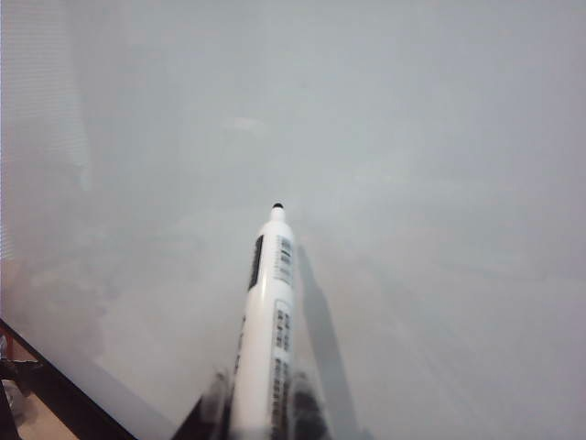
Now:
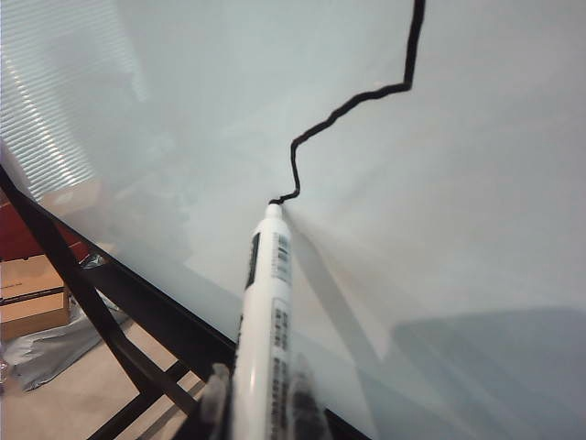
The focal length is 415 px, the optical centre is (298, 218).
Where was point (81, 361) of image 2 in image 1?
out of view
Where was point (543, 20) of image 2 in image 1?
[332, 334]
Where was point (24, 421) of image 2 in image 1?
out of view
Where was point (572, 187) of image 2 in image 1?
[346, 397]
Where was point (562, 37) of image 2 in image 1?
[338, 342]
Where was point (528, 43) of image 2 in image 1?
[328, 339]
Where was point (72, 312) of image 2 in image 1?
out of view
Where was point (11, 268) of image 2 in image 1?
out of view
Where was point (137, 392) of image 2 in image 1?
out of view
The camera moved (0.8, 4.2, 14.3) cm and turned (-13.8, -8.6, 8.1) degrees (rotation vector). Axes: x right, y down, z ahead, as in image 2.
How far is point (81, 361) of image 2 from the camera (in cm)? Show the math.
In image 1: out of view, so can't triangulate
Depth: about 151.1 cm
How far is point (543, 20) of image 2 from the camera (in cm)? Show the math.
In image 1: (332, 334)
Lens distortion: small
Without the rotation = (332, 334) rotated by (13.8, 8.6, -8.1) degrees = (403, 223)
Shift in y = 223 - 20 = 203 px
Pixels from centre = 223 - 218 = 5 px
Depth = (focal length * move down - pixels from centre * move ahead) / shift = (415 * 4.2 - 5 * 14.3) / 203 = (1743 - 71.5) / 203 = 1671.5 / 203 = 8.2 cm
